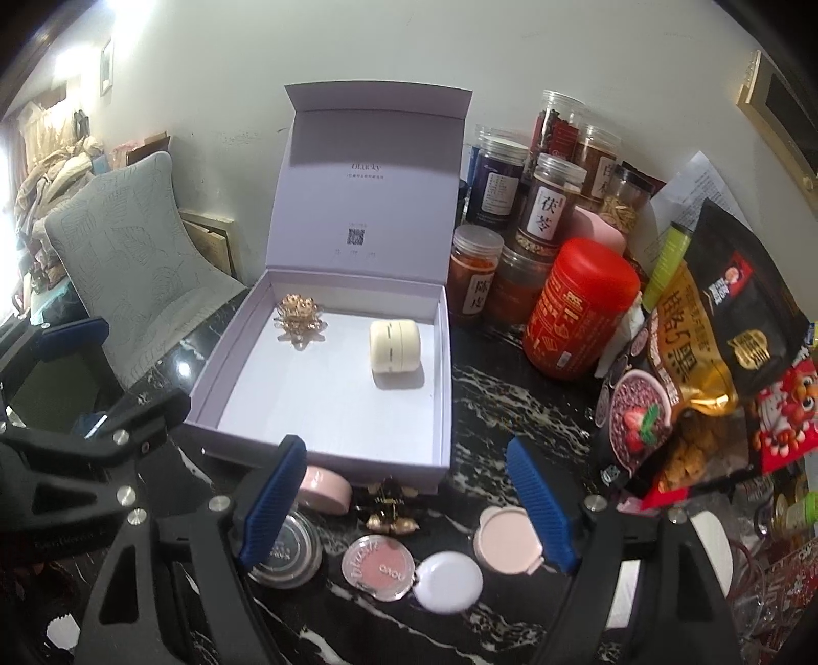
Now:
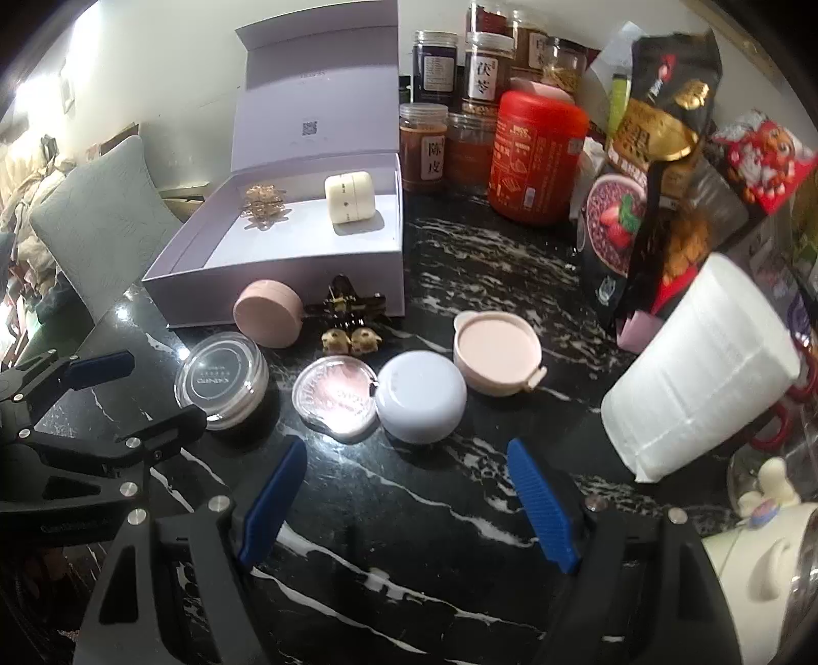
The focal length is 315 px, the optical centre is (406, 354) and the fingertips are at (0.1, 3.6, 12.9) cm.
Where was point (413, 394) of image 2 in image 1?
[445, 592]
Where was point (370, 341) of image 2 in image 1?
[410, 530]
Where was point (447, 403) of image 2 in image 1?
[468, 598]
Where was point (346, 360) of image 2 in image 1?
[388, 541]
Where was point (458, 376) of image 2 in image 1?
[479, 577]
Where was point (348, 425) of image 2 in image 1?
[388, 595]
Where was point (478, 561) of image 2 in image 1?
out of view
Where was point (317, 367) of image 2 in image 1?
[362, 543]
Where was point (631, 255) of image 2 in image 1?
[640, 462]
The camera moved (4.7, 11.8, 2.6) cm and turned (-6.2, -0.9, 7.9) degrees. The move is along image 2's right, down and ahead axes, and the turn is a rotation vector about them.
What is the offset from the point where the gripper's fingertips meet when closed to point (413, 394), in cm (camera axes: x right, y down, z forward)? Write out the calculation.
Same point in image 1: (445, 592)
Lens distortion: too large to triangulate
Estimated depth ~ 15.8 cm
Right of the camera = (x - centre x) * depth / focal length = (413 - 406) * 15.8 / 315 = 0.4 cm
Down from the camera = (y - centre y) * depth / focal length = (394 - 354) * 15.8 / 315 = 2.0 cm
From the fingertips = (right, down, depth) - fingertips = (0.4, 2.0, 15.8) - (0.1, 3.6, 12.9) = (0.3, -1.6, 2.9) cm
If I closed now, would that point be between the fingertips? no
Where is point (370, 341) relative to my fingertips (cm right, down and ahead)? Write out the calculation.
Same point in image 1: (410, 530)
Lens distortion: too large to triangulate
Estimated depth ~ 20.2 cm
Right of the camera = (x - centre x) * depth / focal length = (370 - 406) * 20.2 / 315 = -2.3 cm
Down from the camera = (y - centre y) * depth / focal length = (341 - 354) * 20.2 / 315 = -0.8 cm
From the fingertips = (right, down, depth) - fingertips = (-2.3, -0.8, 20.2) - (0.1, 3.6, 12.9) = (-2.4, -4.4, 7.3) cm
If I closed now, would that point be between the fingertips? no
